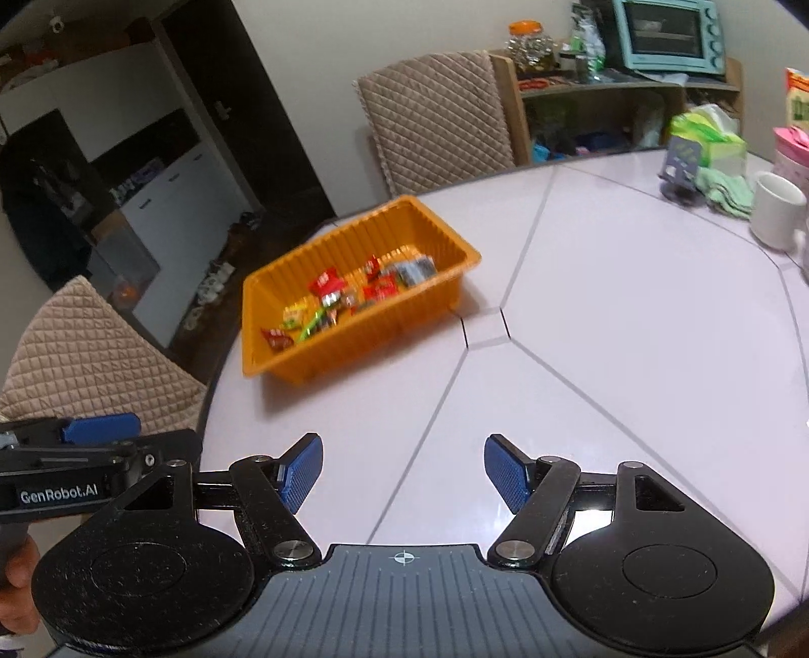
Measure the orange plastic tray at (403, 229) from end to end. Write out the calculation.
Physical span ≈ 27.5 cm
Opposite edges: (242, 345), (459, 235)
Span in pixels = √((459 − 242)² + (345 − 235)²) = 243 px
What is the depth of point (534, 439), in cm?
30.2
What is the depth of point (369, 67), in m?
1.07
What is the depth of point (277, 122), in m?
2.49
